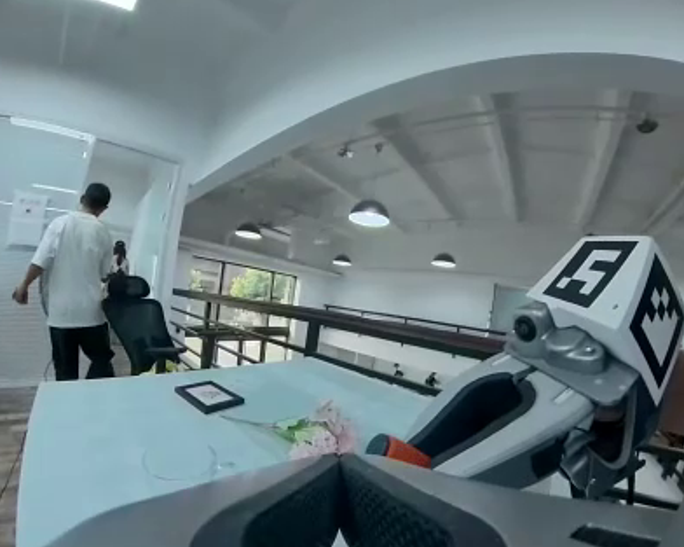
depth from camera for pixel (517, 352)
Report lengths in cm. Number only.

16.2

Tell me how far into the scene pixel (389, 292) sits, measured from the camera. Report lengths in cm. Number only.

637.4

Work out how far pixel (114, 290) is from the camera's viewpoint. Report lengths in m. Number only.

1.401

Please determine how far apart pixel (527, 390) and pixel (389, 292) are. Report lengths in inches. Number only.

249.9

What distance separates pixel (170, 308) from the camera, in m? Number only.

2.740

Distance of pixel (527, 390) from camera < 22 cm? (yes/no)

Yes.

